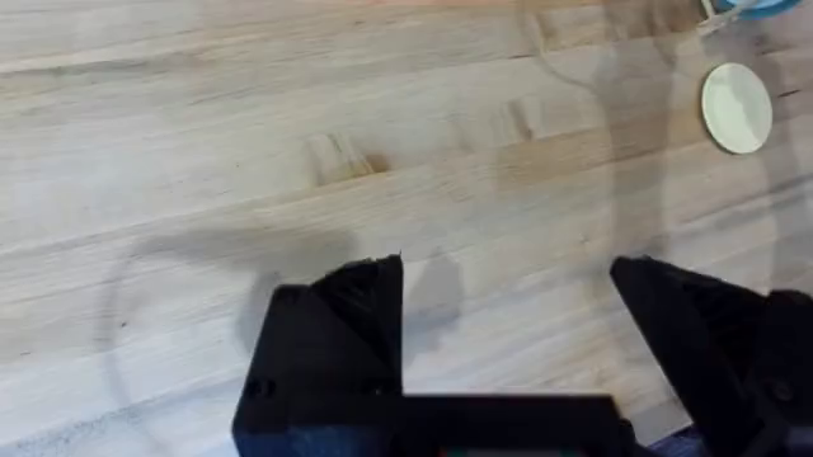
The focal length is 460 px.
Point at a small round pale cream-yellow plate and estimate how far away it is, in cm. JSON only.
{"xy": [738, 112], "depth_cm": 57.8}
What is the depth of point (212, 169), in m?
0.398
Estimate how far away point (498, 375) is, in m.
0.463
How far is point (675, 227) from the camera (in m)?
0.544
